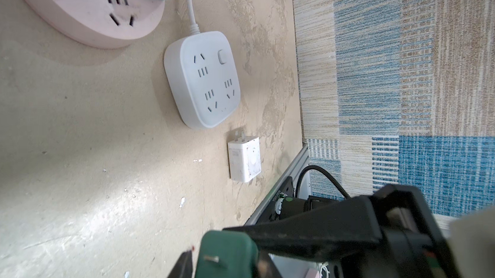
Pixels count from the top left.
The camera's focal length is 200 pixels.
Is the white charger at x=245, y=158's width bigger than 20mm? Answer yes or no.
yes

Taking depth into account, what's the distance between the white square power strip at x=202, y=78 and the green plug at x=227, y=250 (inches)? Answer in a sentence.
The white square power strip at x=202, y=78 and the green plug at x=227, y=250 sit about 6.5in from each other.

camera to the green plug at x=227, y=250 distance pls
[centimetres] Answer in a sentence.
The range from the camera to the green plug at x=227, y=250 is 9.3cm.

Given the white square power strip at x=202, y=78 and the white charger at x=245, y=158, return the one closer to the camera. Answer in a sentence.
Between the white square power strip at x=202, y=78 and the white charger at x=245, y=158, the one closer to the camera is the white square power strip.

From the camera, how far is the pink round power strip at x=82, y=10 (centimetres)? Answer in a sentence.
In camera coordinates, the pink round power strip at x=82, y=10 has a depth of 12.8cm.

